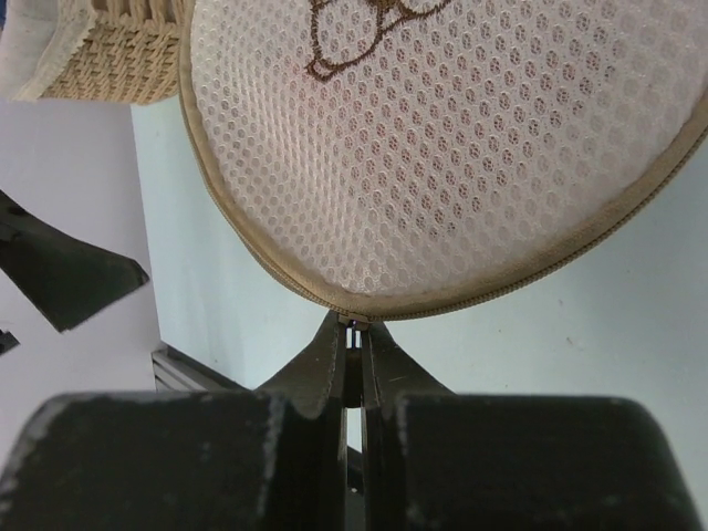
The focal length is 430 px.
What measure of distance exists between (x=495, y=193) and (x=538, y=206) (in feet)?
0.034

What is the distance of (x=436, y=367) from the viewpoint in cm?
29.3

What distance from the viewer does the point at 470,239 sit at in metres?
0.106

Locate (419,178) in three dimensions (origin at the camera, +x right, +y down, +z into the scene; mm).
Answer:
(15, -22, 105)

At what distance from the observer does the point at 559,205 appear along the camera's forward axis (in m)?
0.100

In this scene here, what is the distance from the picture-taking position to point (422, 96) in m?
0.103

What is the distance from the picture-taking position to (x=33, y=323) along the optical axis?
659 mm

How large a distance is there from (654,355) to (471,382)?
0.105 metres

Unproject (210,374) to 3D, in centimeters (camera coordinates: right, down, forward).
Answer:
(-20.6, 14.7, 60.0)

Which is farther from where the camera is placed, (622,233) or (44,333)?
(44,333)

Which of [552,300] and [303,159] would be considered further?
[552,300]

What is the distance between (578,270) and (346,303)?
14.8cm

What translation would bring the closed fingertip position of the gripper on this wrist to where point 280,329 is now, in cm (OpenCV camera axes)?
(-7.8, 4.4, 28.7)

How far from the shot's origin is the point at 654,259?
0.621ft

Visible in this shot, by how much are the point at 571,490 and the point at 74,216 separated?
2.649ft

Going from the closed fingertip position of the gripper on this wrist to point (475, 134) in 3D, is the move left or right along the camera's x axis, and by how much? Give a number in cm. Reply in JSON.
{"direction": "right", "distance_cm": 2.8}

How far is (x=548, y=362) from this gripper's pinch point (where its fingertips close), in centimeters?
13.8

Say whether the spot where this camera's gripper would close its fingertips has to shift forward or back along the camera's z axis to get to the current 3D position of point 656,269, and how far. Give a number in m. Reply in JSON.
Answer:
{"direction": "forward", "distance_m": 0.040}

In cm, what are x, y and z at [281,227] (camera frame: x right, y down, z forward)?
(-2.2, -1.2, 12.4)

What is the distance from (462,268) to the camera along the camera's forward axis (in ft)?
0.356

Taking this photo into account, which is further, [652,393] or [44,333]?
[44,333]

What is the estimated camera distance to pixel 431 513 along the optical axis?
0.029m

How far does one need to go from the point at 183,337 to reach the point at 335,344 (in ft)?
2.028

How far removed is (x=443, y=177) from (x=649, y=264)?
0.466 ft

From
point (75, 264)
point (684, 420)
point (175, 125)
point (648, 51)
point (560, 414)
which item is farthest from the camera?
point (175, 125)

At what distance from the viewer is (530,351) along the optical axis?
0.789 ft

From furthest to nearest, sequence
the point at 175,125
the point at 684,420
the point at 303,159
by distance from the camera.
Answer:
the point at 175,125 → the point at 684,420 → the point at 303,159
